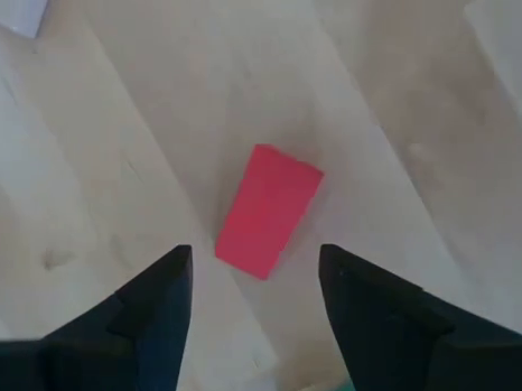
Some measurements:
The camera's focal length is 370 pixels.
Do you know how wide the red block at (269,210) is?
The red block at (269,210): about 3.2 cm.

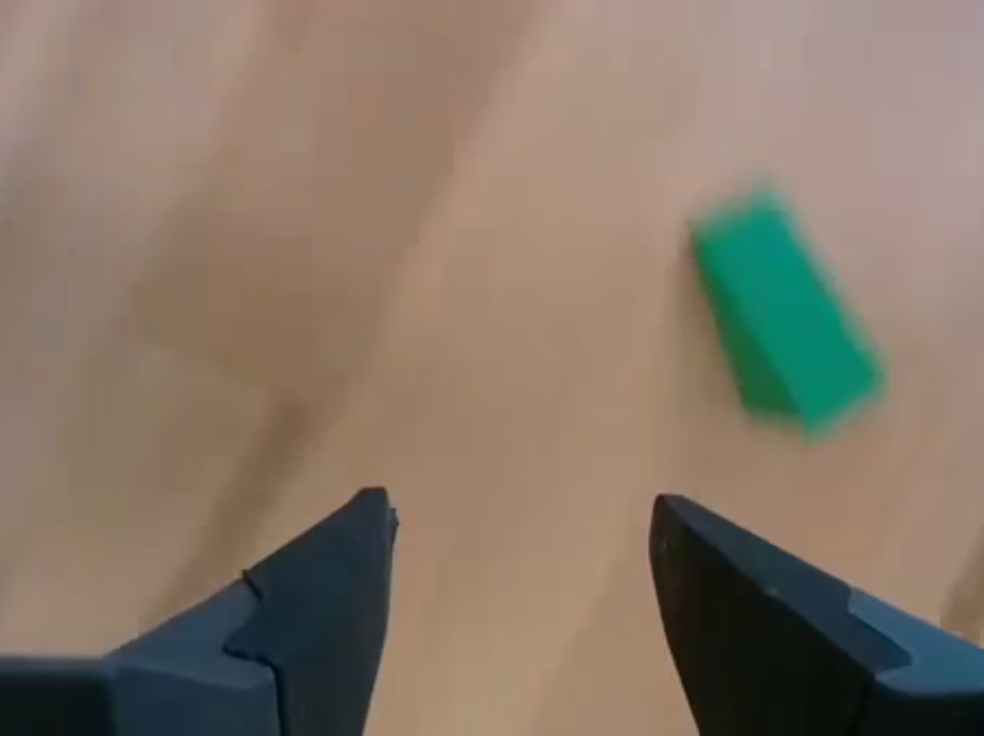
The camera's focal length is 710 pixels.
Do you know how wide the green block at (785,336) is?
The green block at (785,336): about 3.4 cm.

